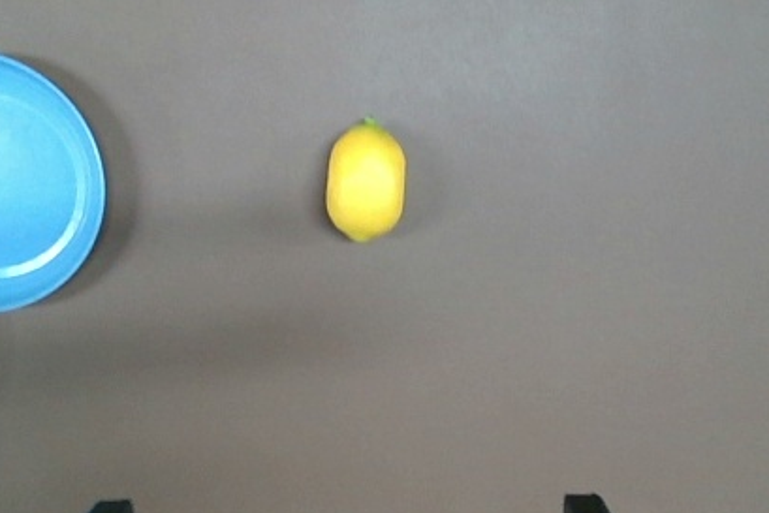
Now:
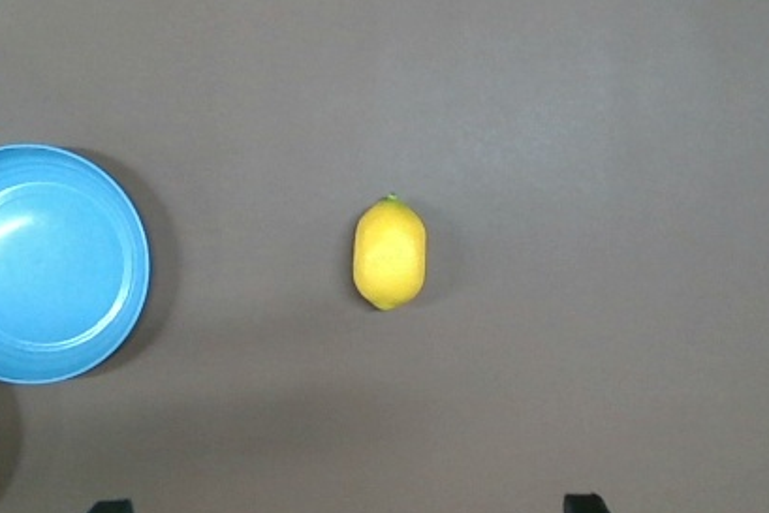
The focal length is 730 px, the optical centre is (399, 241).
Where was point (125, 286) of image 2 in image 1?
[78, 210]
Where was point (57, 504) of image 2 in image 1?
[11, 435]
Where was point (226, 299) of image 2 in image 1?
[189, 225]
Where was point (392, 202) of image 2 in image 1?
[369, 126]
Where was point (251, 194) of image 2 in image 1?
[215, 112]
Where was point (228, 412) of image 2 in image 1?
[192, 343]
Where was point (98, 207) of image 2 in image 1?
[46, 122]
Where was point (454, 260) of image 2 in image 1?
[434, 189]
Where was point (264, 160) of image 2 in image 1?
[230, 75]
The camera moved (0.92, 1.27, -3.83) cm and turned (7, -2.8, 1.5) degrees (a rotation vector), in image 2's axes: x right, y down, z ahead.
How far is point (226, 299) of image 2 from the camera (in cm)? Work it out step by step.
Same point in image 1: (189, 225)
Lens distortion: small
With the camera's turn undone = (189, 225) rotated by (-7, 2.8, -1.5) degrees = (227, 319)
Disparity in y = 319 - 299 = 20 px
Pixels from centre = 319 - 241 = 78 px
Depth = (focal length * move down - pixels from centre * move ahead) / disparity = (730 * 1.27 - 78 * (-3.83)) / 20 = (927.1 - (-298.74)) / 20 = 1225.84 / 20 = 61.3 cm
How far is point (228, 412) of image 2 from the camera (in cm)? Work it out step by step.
Same point in image 1: (192, 343)
Lens distortion: small
With the camera's turn undone = (192, 343) rotated by (-7, 2.8, -1.5) degrees = (229, 439)
Disparity in y = 439 - 412 = 27 px
Pixels from centre = 439 - 241 = 198 px
Depth = (focal length * move down - pixels from centre * move ahead) / disparity = (730 * 1.27 - 198 * (-3.83)) / 27 = (927.1 - (-758.34)) / 27 = 1685.44 / 27 = 62.4 cm
